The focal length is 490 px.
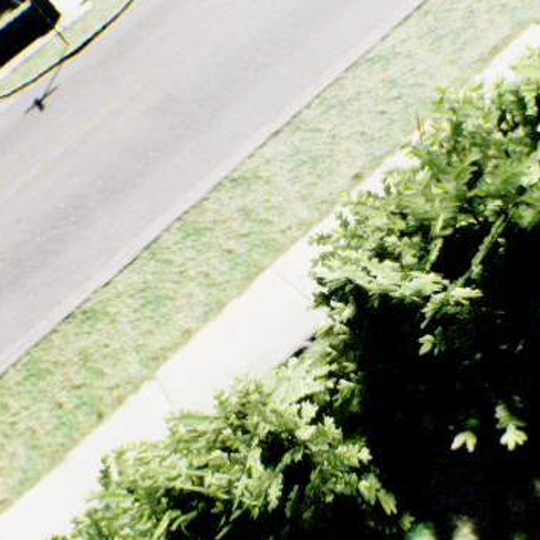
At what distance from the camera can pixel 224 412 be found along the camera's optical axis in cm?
377

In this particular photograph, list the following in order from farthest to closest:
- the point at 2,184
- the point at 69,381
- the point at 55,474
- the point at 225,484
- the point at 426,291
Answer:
the point at 2,184, the point at 69,381, the point at 55,474, the point at 225,484, the point at 426,291

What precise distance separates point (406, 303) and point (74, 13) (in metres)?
16.1

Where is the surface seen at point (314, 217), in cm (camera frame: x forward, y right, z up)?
(578, 55, 60)

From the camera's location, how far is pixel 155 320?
19.7ft

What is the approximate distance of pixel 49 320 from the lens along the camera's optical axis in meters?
7.18

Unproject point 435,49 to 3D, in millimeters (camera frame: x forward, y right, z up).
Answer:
(6614, 2269, 2981)

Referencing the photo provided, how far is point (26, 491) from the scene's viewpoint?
5351 mm

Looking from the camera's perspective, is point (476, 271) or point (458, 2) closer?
point (476, 271)

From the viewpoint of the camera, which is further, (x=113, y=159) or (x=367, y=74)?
(x=113, y=159)

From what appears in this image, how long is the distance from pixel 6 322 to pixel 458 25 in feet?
25.5

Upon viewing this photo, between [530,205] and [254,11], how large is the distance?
8.64 metres

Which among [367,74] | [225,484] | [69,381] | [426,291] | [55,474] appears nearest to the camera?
[426,291]

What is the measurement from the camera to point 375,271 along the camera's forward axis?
3.31m

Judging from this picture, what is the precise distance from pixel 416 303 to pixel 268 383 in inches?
62.2

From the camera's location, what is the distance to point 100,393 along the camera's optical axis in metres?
5.70

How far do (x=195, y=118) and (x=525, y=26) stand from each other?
524 centimetres

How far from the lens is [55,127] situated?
11.2m

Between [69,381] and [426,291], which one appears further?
[69,381]

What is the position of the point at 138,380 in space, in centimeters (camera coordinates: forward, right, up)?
(555, -144, -124)

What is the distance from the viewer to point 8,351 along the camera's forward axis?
23.6 ft

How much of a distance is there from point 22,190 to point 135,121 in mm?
2636

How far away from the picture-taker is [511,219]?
133 inches
